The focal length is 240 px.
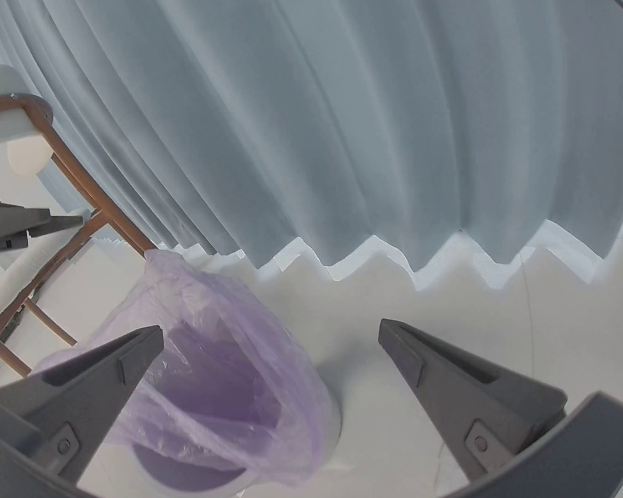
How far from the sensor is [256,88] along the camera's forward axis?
294 millimetres

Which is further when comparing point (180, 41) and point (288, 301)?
point (288, 301)

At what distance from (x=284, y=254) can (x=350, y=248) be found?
210 mm

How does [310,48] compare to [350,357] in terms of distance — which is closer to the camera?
[310,48]

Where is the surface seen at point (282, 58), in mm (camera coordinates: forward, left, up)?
(284, 35, 287)

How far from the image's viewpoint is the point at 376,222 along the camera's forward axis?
18.25 inches

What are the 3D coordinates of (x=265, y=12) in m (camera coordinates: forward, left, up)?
(0.236, 0.054, 0.344)

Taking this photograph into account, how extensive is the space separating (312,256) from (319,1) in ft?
1.746

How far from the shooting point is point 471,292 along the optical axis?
38.9 centimetres

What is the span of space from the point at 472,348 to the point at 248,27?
0.597m

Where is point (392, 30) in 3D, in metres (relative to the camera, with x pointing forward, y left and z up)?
(0.191, -0.103, 0.236)

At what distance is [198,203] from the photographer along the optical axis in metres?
0.609

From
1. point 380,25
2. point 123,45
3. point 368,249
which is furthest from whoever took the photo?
point 368,249

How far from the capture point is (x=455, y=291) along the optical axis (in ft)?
1.322

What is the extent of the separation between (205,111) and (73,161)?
0.946 ft

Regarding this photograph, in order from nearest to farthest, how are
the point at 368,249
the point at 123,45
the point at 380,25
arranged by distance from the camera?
the point at 380,25 < the point at 123,45 < the point at 368,249

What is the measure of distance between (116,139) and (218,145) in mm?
337

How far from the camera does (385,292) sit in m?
0.465

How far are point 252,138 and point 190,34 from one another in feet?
0.610

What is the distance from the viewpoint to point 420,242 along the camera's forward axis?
1.275 ft

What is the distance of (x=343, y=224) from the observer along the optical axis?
19.27 inches

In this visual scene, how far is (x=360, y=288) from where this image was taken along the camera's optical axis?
1.627 ft

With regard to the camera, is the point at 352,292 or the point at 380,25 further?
the point at 352,292
